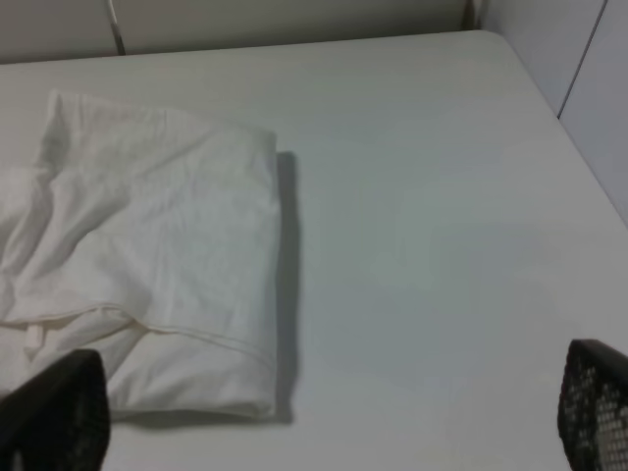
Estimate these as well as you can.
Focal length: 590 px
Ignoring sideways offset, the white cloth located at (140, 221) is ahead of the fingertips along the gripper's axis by 31.5 centimetres.
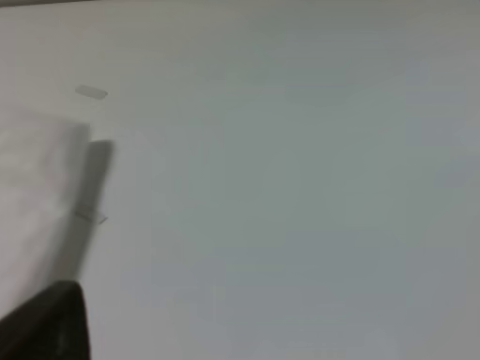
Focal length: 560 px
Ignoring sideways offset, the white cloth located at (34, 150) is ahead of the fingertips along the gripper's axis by 34.7 centimetres.
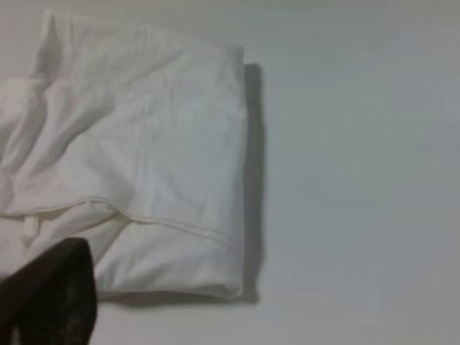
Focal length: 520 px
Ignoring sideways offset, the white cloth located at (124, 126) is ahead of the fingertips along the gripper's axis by 31.6 centimetres.
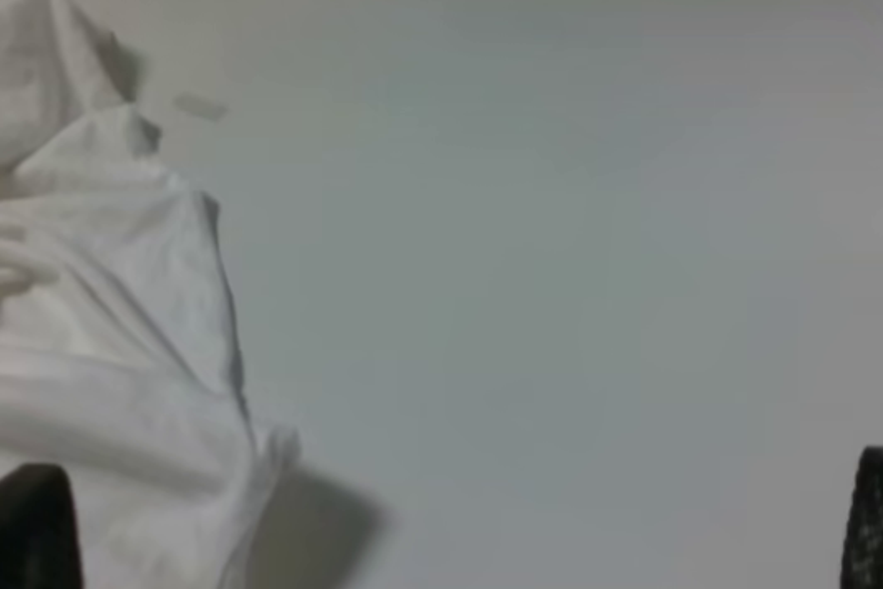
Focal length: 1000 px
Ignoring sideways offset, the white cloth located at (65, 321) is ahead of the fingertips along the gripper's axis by 29.3 centimetres.
